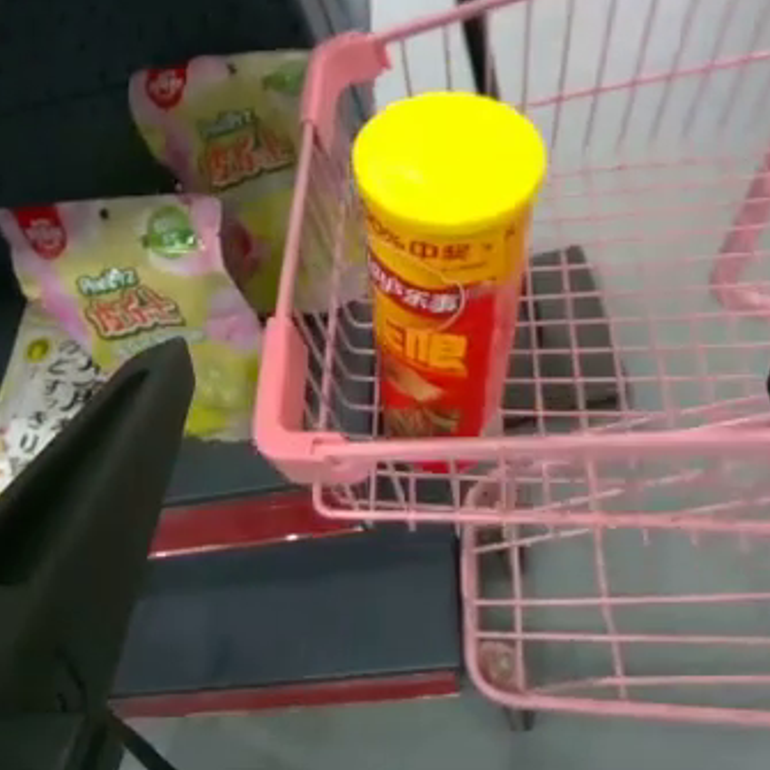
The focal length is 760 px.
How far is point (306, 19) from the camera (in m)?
0.563
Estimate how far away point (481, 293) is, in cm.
29.4
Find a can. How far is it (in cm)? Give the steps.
Location: (447, 150)
Opposite edges: (368, 264), (525, 264)
Size in pixels = 525 − 368 = 157 px
Physical size ≈ 6.1 cm
Depth = focal length × physical size / size in pixels = 760 × 6.1 / 157 = 29.5 cm
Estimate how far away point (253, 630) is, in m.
0.931
